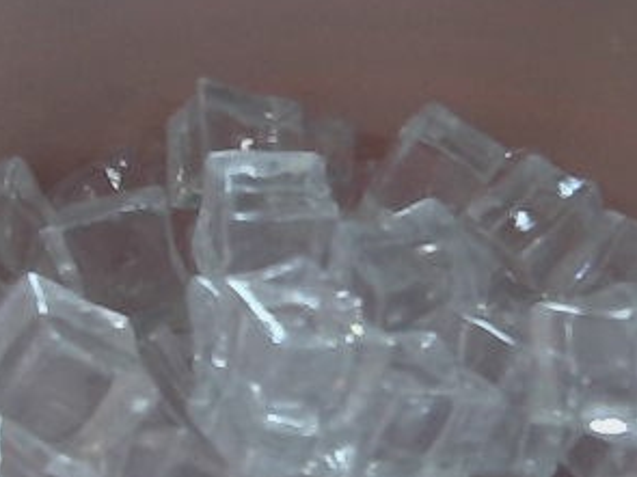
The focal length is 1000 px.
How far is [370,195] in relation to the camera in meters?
0.24

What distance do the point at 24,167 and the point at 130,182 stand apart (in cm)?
2.6

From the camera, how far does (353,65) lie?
0.24 m

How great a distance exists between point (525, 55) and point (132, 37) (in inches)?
3.48

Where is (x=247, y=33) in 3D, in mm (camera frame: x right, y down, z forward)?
(-16, -47, 235)

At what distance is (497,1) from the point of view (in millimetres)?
231

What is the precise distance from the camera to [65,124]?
8.71 inches

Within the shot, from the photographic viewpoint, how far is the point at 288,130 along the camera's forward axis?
231mm

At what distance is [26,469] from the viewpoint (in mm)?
139

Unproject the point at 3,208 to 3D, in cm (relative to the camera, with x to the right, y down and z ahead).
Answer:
(-6.0, -0.6, 19.3)

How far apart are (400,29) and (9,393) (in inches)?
5.12

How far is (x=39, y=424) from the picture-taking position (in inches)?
5.95

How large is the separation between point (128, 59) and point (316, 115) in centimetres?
4.6

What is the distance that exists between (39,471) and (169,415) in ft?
0.11

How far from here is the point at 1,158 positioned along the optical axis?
209 millimetres

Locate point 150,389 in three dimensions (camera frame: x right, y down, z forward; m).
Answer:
(-0.027, 0.024, 0.157)

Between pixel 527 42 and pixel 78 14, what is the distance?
9.9 cm

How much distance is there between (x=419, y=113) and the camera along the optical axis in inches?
9.52
